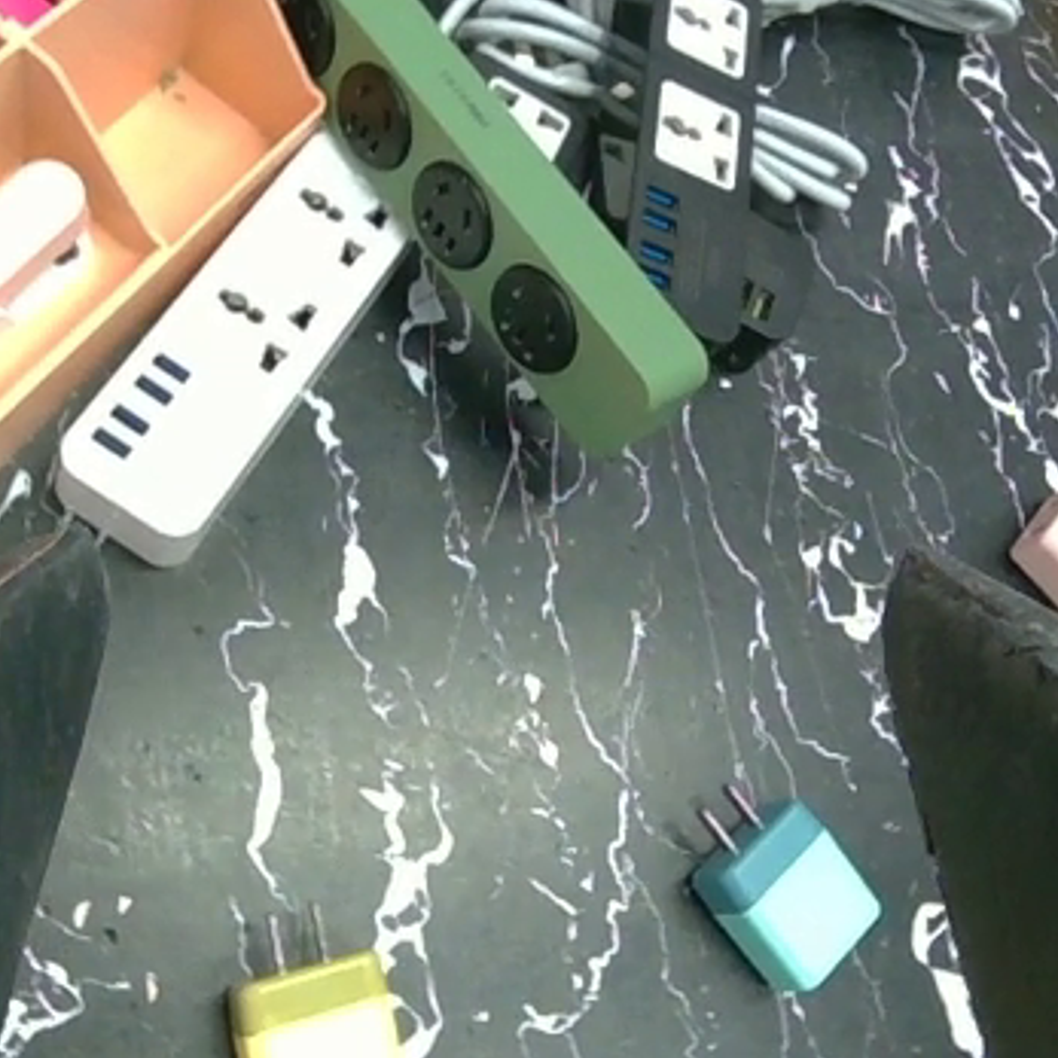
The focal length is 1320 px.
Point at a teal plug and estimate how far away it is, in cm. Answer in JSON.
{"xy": [782, 891], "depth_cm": 41.2}
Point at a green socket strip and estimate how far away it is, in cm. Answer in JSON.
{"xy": [486, 205], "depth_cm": 42.2}
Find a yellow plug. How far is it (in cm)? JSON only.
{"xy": [315, 1038], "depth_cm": 35.5}
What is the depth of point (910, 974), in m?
0.444
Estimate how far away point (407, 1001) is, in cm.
39.1
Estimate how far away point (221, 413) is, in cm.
41.3
